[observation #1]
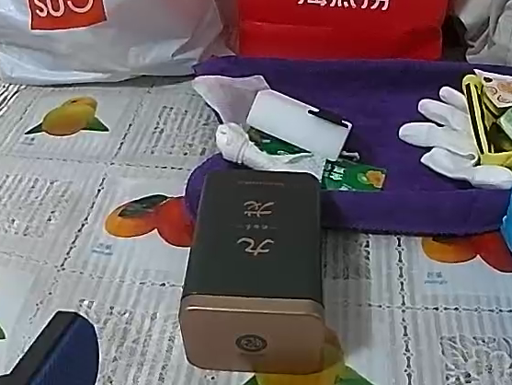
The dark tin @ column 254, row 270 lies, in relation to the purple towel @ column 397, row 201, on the left side of it in the image.
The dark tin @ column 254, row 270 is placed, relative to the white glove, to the left in this shot.
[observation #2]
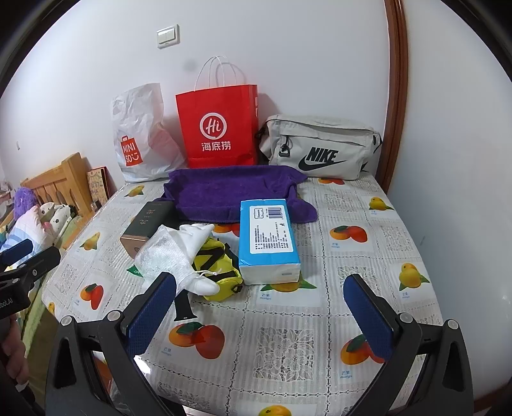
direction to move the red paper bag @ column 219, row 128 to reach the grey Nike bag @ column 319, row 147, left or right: right
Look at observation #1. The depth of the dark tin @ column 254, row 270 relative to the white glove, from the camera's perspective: closer.
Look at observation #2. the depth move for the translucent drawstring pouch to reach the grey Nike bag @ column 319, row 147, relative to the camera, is farther
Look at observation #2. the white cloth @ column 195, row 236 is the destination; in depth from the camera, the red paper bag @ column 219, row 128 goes closer
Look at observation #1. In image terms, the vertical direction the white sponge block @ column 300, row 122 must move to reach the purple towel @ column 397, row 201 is down.
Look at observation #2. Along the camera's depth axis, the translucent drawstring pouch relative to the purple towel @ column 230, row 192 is closer.
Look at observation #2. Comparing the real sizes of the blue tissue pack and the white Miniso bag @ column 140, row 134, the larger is the white Miniso bag.
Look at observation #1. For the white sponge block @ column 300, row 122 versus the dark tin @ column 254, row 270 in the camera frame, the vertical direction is up.
